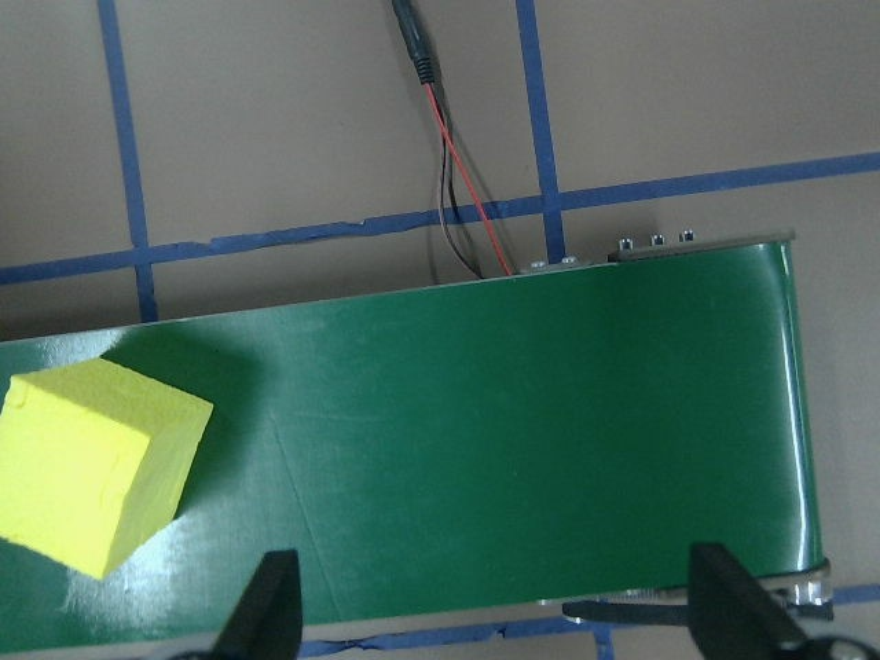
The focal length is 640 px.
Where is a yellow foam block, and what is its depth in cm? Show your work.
Position in the image: (99, 440)
Opposite edges: (53, 557), (121, 367)
Size in pixels = sqrt((121 - 53)^2 + (557 - 367)^2) = 202 px
Physical size: about 8.2 cm
Depth = focal length * physical size / size in pixels = 640 * 8.2 / 202 = 26.0 cm
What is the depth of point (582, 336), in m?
0.28
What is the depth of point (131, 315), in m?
0.36
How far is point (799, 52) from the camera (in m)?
0.34
